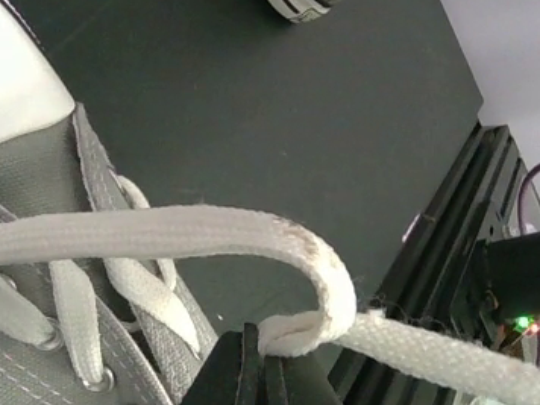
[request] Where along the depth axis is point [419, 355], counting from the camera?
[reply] 3.7 inches
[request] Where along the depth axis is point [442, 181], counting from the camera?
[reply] 20.1 inches
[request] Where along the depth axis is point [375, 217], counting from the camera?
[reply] 15.3 inches
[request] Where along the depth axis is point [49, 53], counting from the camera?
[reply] 8.4 inches
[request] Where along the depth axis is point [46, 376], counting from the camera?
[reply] 5.7 inches
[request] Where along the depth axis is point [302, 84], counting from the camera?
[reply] 14.1 inches
